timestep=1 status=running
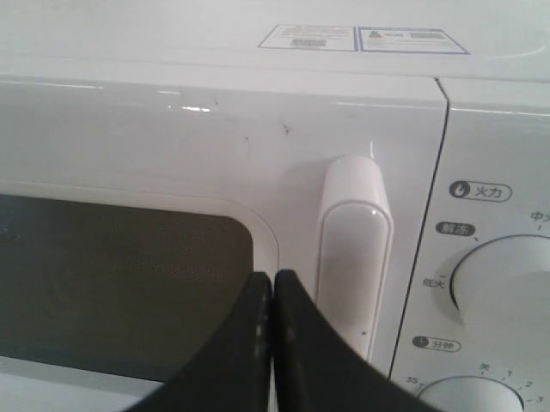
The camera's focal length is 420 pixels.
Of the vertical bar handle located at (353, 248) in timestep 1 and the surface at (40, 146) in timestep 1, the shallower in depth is the vertical bar handle located at (353, 248) in timestep 1.
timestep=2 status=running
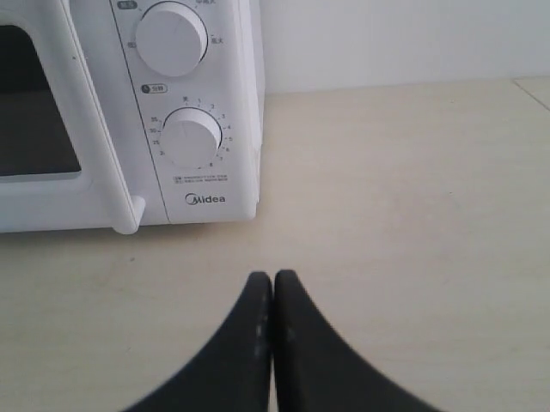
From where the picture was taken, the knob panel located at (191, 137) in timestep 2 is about 12.6 inches away.
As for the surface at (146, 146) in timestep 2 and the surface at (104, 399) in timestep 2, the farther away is the surface at (146, 146) in timestep 2.
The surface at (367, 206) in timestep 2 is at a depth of 16.6 inches.
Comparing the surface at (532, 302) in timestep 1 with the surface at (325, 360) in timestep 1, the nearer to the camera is the surface at (325, 360) in timestep 1.
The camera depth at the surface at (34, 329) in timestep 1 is 9.3 inches.
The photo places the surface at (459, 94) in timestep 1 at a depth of 5.4 inches.
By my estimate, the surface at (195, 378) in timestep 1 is 2.7 inches from the camera.
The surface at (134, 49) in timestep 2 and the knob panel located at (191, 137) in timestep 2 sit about 2.8 inches from each other.
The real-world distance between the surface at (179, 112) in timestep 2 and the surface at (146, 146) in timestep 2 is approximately 1.8 inches.
